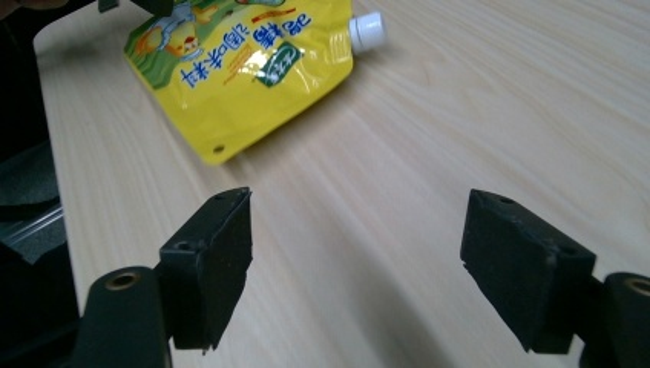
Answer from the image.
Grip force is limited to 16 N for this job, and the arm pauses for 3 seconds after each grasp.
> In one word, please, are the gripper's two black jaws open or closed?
Open
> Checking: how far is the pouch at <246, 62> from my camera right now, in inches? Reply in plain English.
Maybe 9.1 inches.
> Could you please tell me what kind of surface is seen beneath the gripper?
A light wood-grain tabletop
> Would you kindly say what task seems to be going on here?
Possibly picking up a yellow packet
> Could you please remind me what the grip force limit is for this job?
16 N
